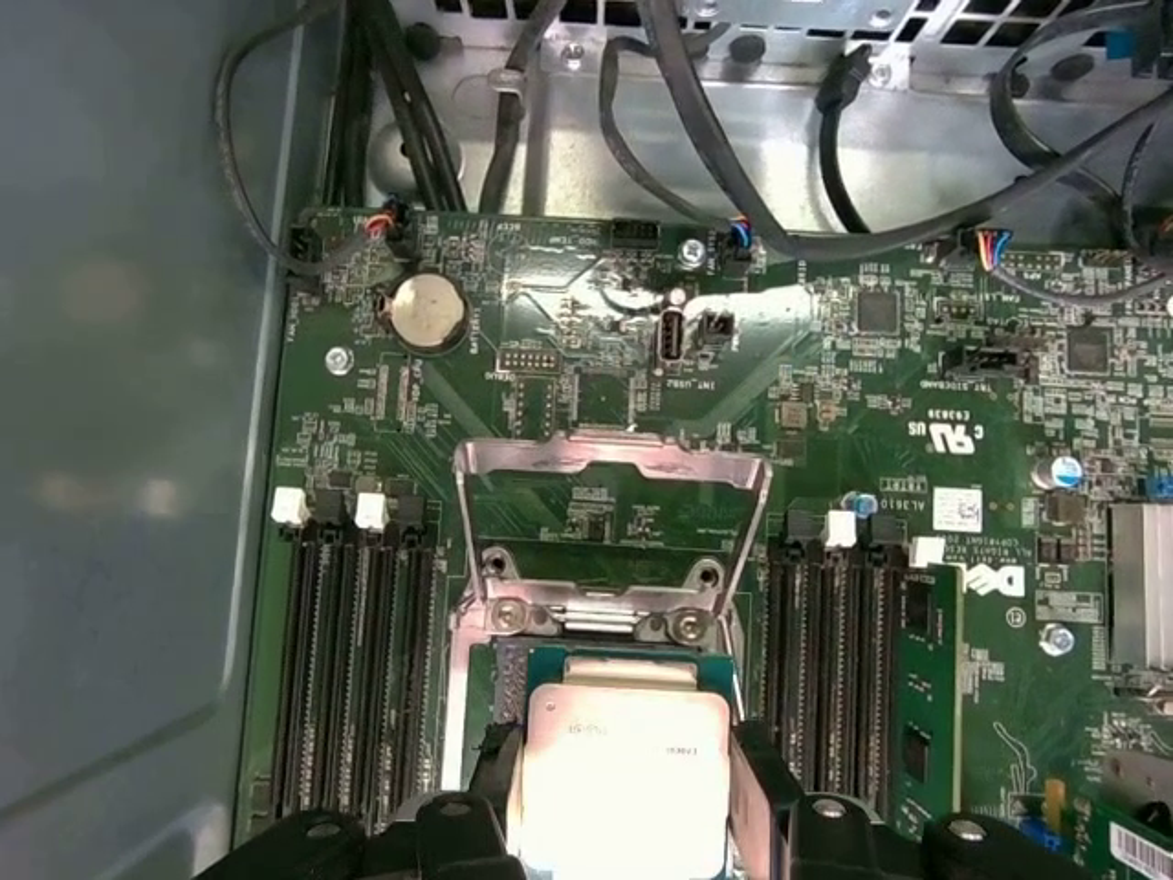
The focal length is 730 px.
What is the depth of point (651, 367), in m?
0.197
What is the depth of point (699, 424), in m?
0.196
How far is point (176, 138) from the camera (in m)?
0.149
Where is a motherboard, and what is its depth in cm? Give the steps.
Pixel: (869, 486)
Edge pixels: (272, 522), (1158, 561)
Size in pixels = √((1158 − 272)² + (561 − 522)²) = 887 px
Physical size ≈ 22.0 cm
Distance = focal length × physical size / size in pixels = 730 × 22.0 / 887 = 18.1 cm
